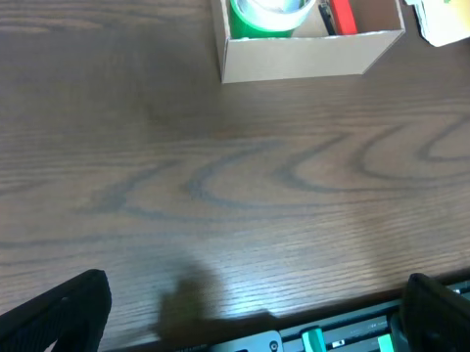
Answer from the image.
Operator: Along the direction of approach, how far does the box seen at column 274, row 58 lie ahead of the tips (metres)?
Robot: Around 0.295 m.
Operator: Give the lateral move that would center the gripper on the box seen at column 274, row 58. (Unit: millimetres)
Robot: Right 22 mm.
